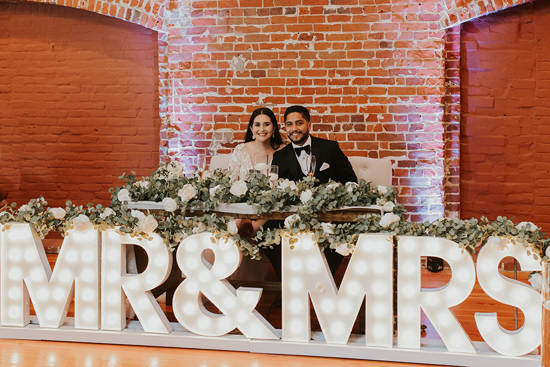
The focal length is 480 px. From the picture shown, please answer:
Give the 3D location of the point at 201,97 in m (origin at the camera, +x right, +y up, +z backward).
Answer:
(-0.58, 0.68, -3.73)

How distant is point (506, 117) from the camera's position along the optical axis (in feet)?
11.5

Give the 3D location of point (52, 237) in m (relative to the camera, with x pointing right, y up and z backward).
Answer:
(-2.00, -0.49, -4.28)

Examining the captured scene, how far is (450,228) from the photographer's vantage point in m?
1.88

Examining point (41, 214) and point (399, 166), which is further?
point (399, 166)

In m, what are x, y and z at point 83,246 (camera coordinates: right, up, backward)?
(-0.84, -0.28, -2.08)

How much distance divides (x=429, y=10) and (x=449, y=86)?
1.88 feet

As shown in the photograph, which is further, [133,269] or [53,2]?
[53,2]

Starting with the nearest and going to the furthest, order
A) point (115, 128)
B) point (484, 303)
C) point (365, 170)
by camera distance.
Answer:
point (484, 303) → point (365, 170) → point (115, 128)

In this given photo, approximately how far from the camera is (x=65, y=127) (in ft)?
13.4

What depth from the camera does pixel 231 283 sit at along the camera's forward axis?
2.53 meters

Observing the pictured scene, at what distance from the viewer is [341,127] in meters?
3.59

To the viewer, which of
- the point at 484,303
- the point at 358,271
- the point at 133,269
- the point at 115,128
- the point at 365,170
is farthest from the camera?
the point at 115,128

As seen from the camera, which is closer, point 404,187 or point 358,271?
point 358,271

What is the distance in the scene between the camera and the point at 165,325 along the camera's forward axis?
206 centimetres

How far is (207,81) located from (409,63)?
1538 mm

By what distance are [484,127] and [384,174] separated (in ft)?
3.08

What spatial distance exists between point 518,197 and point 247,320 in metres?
2.52

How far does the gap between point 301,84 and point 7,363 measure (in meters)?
2.59

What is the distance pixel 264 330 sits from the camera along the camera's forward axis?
78.6 inches

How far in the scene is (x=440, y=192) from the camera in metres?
3.50

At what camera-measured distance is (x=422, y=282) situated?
318 centimetres

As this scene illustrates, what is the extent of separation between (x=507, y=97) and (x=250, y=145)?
193 cm
